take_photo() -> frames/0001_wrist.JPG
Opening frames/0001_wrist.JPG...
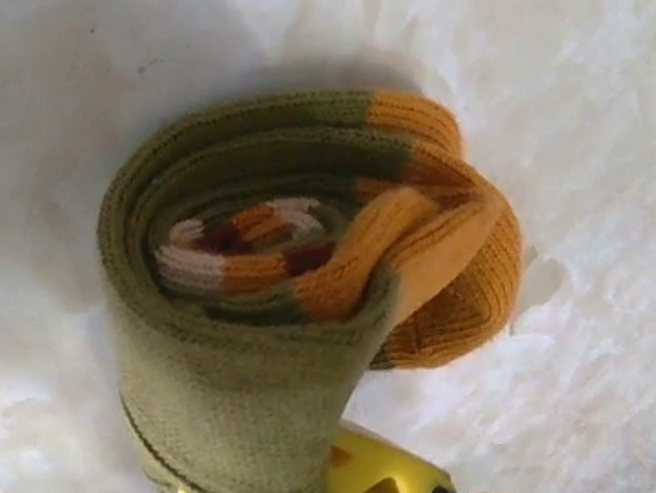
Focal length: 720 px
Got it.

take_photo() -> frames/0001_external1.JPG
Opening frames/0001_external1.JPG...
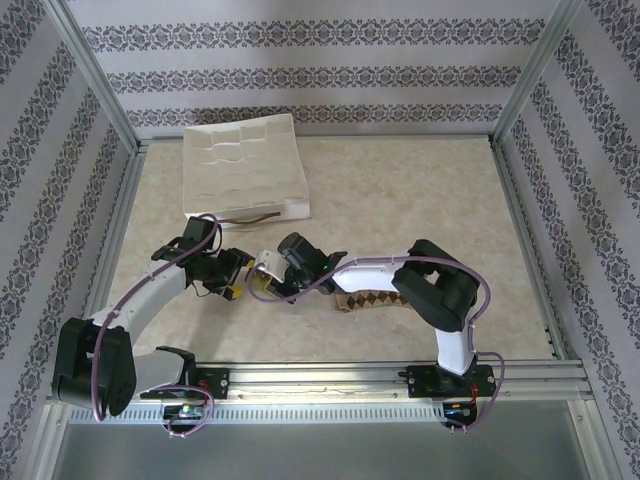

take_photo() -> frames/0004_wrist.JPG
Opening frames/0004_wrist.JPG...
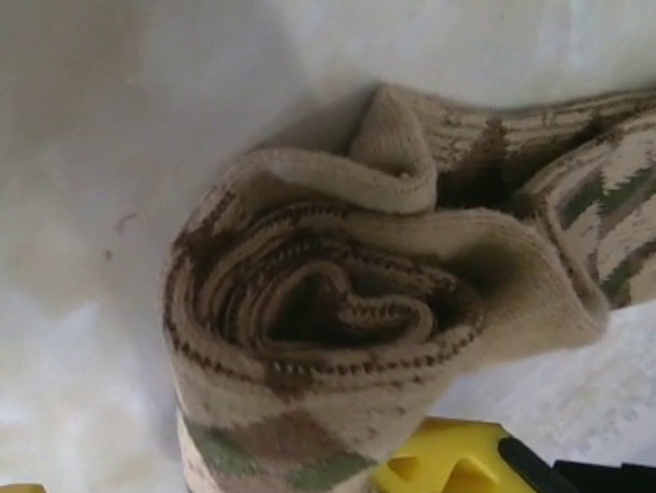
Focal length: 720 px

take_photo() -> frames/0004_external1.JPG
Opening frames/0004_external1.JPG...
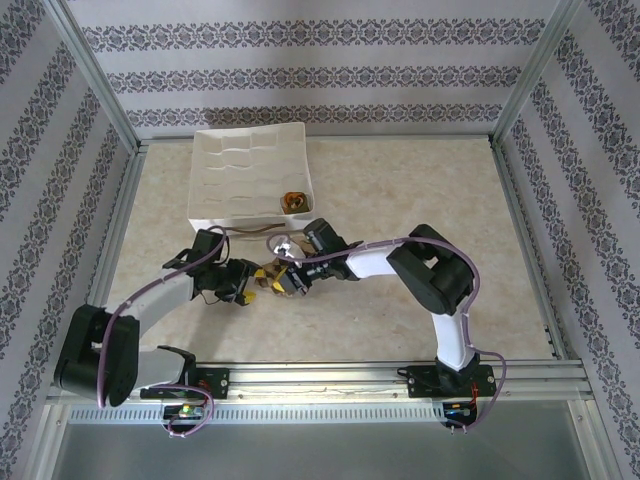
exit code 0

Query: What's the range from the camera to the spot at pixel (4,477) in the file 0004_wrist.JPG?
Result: 12.2 cm or so.
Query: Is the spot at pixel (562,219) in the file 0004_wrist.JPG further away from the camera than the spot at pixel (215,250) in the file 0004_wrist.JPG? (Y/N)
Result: Y
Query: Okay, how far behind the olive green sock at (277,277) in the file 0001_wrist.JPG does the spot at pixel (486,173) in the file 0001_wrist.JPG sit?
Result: Something like 8.0 cm.
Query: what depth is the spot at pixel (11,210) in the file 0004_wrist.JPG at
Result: The depth is 8.3 cm.
